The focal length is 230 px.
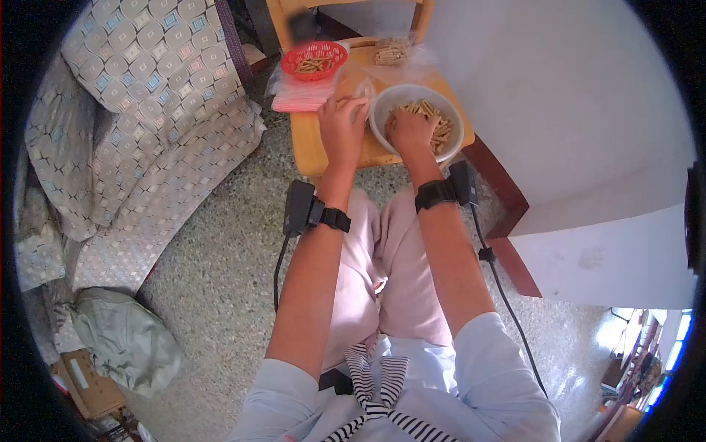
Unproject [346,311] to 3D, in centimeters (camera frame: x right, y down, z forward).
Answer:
(-2.1, 15.7, 36.6)

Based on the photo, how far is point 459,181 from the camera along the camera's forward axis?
0.988 ft

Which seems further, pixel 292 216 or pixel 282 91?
pixel 282 91

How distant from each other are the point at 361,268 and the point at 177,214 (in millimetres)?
854

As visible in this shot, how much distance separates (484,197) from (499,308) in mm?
521

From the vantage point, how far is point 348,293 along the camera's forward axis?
0.369m

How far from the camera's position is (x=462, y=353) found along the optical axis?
0.677 ft

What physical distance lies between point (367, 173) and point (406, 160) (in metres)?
0.576

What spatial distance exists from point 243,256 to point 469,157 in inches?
43.28

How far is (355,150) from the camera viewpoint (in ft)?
1.110

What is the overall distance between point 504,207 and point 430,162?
0.722 m

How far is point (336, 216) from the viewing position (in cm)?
31.0

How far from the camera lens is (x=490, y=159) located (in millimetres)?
841

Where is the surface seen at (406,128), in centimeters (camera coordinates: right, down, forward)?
(8.4, -15.9, 36.6)

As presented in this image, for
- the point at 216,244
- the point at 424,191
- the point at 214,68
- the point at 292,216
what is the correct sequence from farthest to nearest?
1. the point at 216,244
2. the point at 214,68
3. the point at 424,191
4. the point at 292,216

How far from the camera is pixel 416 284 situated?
0.376 meters

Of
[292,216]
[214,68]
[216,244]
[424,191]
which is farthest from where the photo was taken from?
[216,244]

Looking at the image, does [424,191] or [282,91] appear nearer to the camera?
[424,191]

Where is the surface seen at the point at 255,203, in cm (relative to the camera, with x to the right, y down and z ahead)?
(-44.3, -6.9, 89.9)

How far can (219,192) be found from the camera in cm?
90.1

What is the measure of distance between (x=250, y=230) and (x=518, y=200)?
1147mm

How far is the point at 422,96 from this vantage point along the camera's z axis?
18.19 inches
